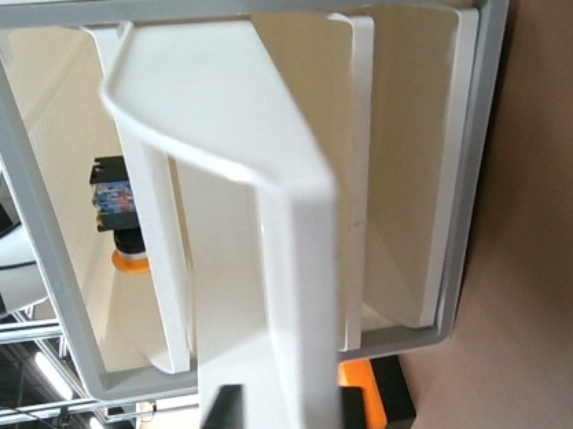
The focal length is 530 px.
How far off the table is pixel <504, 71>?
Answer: 0.0 centimetres
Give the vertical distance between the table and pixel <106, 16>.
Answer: 22.3 centimetres
